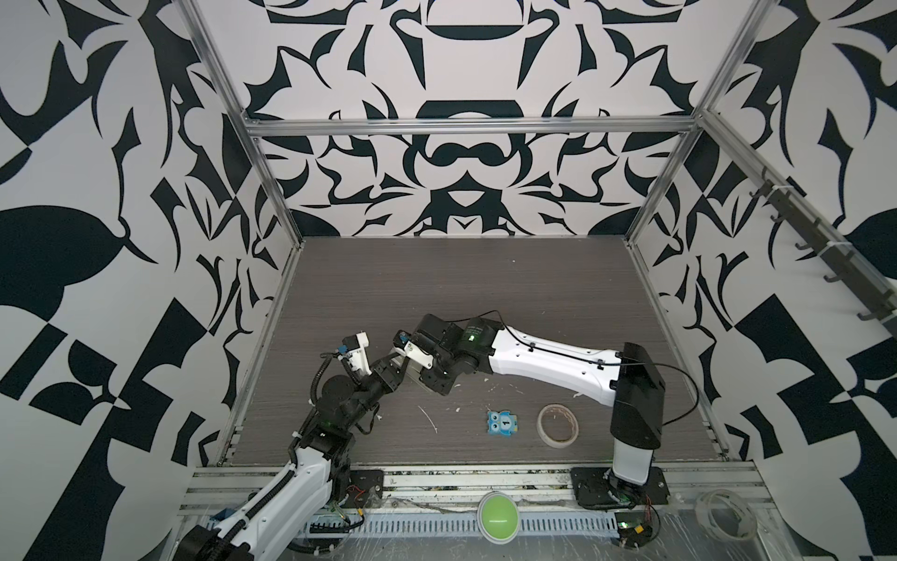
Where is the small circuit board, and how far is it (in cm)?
(633, 529), 71.7 cm
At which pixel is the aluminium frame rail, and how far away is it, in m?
(360, 123), 0.951 m
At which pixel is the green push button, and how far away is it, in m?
(498, 514), 0.705 m
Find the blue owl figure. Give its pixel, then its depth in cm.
(505, 422), 82.8 cm
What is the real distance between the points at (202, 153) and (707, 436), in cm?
135.4
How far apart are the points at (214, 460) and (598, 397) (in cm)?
88.0
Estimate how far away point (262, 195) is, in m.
1.08
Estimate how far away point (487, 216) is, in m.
1.22
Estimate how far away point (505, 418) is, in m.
0.83
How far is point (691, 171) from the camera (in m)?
1.00
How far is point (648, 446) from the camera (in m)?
0.48
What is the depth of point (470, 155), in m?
1.03
